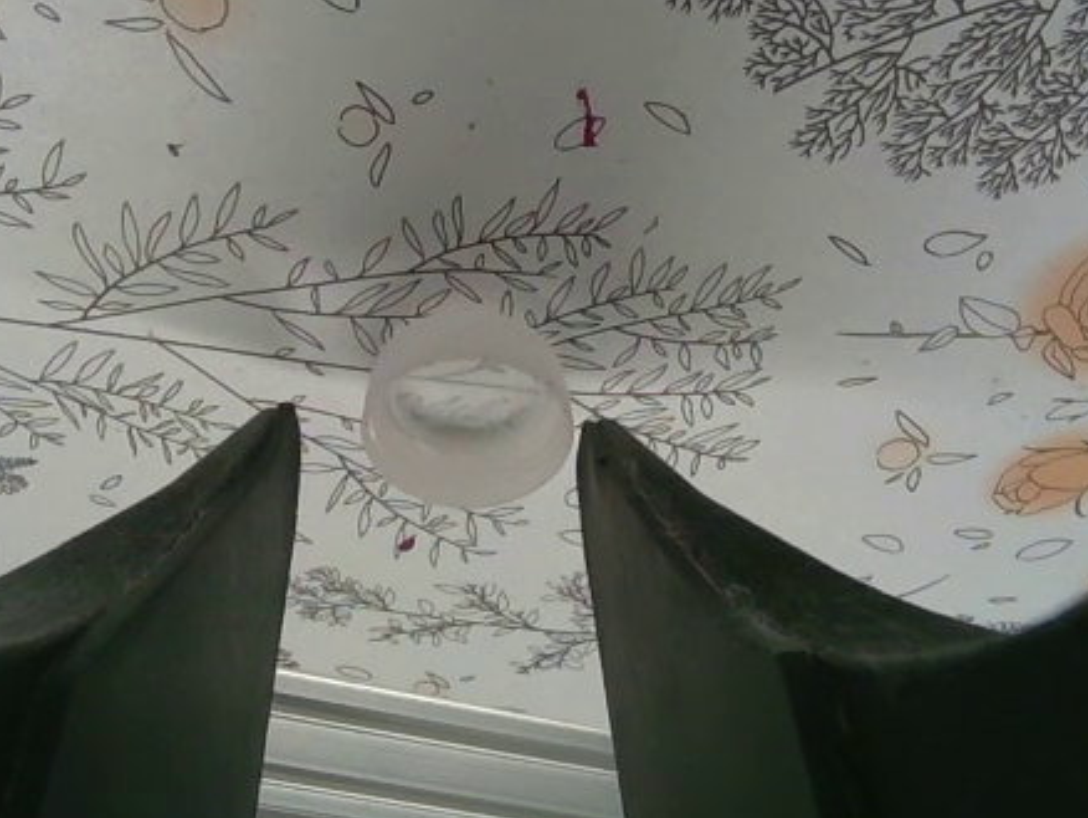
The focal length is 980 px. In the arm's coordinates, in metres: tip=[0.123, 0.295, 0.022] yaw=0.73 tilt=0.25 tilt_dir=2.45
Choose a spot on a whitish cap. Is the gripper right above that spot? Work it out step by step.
Whitish cap: pixel (468, 396)
Spot straight below the gripper: (439, 415)
Error right in the image ≈ 0.004 m
Error up in the image ≈ 0.002 m
Image right, in the arm's axes = (cos(yaw), sin(yaw)) = (cos(0.73), sin(0.73)) = (0.745, 0.667)
Image up, in the arm's axes = (-sin(yaw), cos(yaw)) = (-0.667, 0.745)
Move = error right * image right + error up * image up = 0.004 * (0.745, 0.667) + 0.002 * (-0.667, 0.745) = (0.002, 0.004) m
Goal = tip + move = (0.123, 0.295) + (0.002, 0.004) = (0.125, 0.299) m
Length of the move = sqrt(0.002^2 + 0.004^2) = 0.004 m
Lined up (within 0.02 m)? 0.004 < 0.02, so yes
